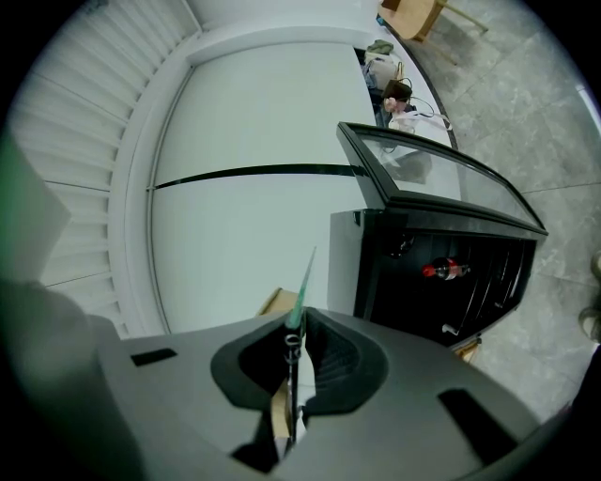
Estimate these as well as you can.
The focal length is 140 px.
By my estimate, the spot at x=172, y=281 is 966 mm from the camera.
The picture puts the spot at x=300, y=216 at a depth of 899 mm.
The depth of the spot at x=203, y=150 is 888 mm.
